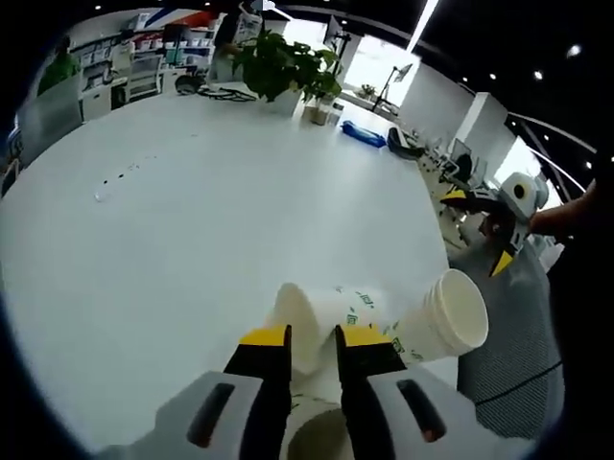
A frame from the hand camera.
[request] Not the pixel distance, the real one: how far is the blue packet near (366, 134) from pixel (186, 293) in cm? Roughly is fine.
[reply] A straight line from the blue packet near (366, 134) to pixel (186, 293) would be 72 cm long.
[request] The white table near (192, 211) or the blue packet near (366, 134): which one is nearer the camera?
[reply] Out of the white table near (192, 211) and the blue packet near (366, 134), closest to the camera is the white table.
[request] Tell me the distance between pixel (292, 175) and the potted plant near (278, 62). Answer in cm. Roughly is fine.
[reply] Going straight from pixel (292, 175) to the potted plant near (278, 62) covers 39 cm.
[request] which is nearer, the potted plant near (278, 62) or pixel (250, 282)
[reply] Of pixel (250, 282) and the potted plant near (278, 62), the one nearer the lens is pixel (250, 282).
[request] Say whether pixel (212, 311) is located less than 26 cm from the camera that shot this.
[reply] Yes
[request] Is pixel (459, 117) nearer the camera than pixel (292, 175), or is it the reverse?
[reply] Between pixel (459, 117) and pixel (292, 175), the lens is nearest to pixel (292, 175).
